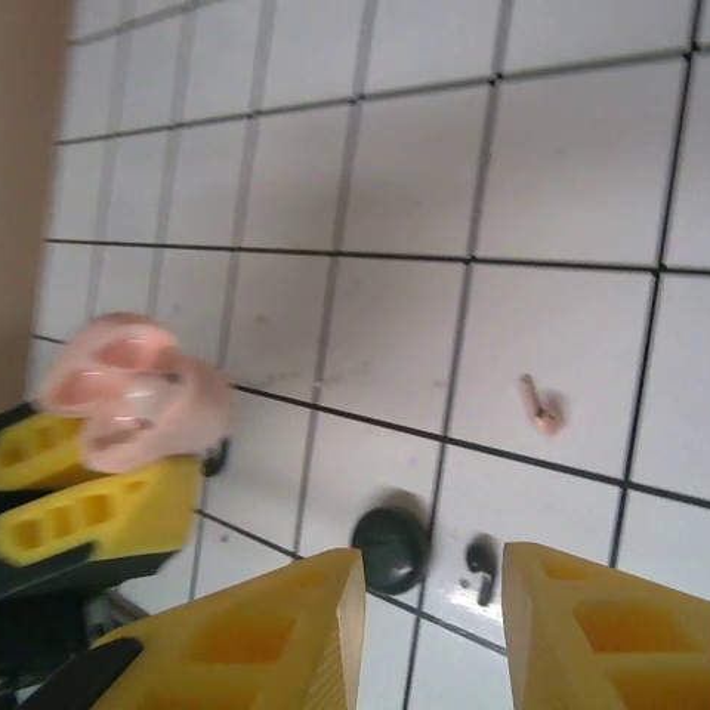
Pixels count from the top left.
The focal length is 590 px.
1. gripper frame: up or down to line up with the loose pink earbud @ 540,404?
down
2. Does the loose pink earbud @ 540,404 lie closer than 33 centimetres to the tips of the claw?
yes
